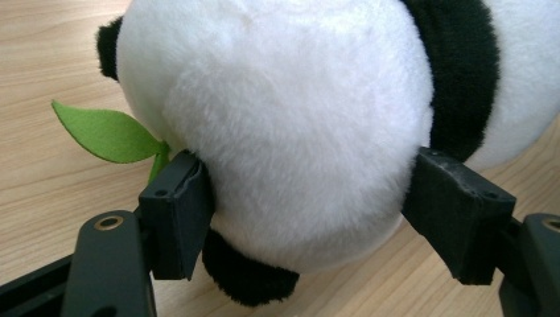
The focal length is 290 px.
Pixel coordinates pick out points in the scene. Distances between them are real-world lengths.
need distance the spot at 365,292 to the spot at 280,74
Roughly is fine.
About 5 inches apart.

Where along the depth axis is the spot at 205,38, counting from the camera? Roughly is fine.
It's 3 inches away.

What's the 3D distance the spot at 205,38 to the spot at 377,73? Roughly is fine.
About 2 inches, straight-line.

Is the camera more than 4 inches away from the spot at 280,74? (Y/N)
N.

